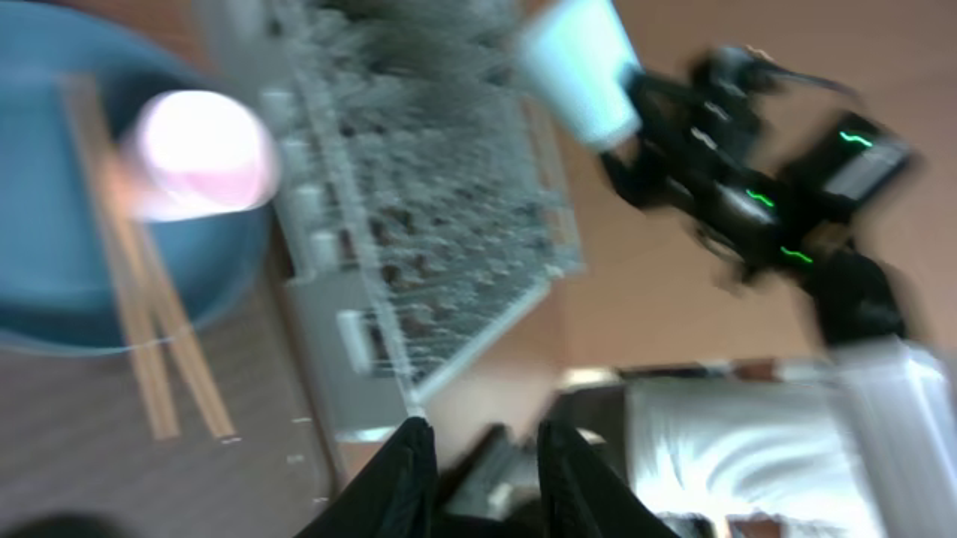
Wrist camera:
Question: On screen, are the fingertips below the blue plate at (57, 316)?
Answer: Yes.

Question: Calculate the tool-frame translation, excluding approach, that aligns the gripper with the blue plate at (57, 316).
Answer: Left by 25.3 cm, down by 7.9 cm.

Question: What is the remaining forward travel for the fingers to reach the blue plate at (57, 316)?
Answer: 17.4 cm.

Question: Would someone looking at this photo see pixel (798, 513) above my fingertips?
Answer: No.

